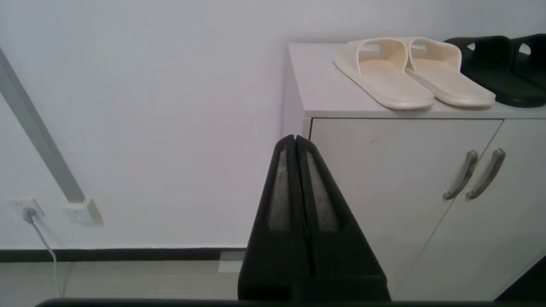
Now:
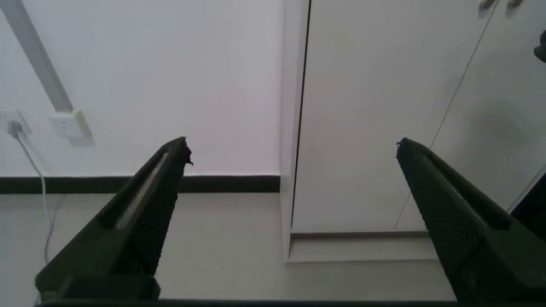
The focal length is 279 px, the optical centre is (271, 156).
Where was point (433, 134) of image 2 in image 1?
[407, 266]
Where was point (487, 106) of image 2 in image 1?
[453, 250]
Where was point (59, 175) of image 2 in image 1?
[67, 247]
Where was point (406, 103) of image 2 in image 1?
[384, 250]
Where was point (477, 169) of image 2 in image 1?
[445, 285]
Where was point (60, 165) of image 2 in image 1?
[70, 240]
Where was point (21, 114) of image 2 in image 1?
[36, 202]
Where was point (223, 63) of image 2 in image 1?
[224, 168]
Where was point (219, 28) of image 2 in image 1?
[222, 143]
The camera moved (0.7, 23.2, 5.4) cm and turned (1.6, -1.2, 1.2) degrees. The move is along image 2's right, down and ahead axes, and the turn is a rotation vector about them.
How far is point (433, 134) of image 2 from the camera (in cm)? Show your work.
Same point in image 1: (407, 266)
Lens distortion: small
With the camera's turn undone = (407, 266) rotated by (-1.6, 1.2, -1.2) degrees = (418, 273)
Shift in y = 273 - 134 = 139 px
Pixels from centre = 273 - 156 = 117 px
Depth = (focal length * move down - pixels from centre * move ahead) / shift = (279 * 23.2 - 117 * 5.4) / 139 = (6472.8 - 631.8) / 139 = 5841 / 139 = 42.0 cm
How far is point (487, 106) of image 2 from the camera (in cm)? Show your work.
Same point in image 1: (453, 250)
Lens distortion: small
With the camera's turn undone = (453, 250) rotated by (-1.6, 1.2, -1.2) degrees = (465, 256)
Shift in y = 256 - 106 = 150 px
Pixels from centre = 256 - 156 = 100 px
Depth = (focal length * move down - pixels from centre * move ahead) / shift = (279 * 23.2 - 100 * 5.4) / 150 = (6472.8 - 540) / 150 = 5932.8 / 150 = 39.6 cm
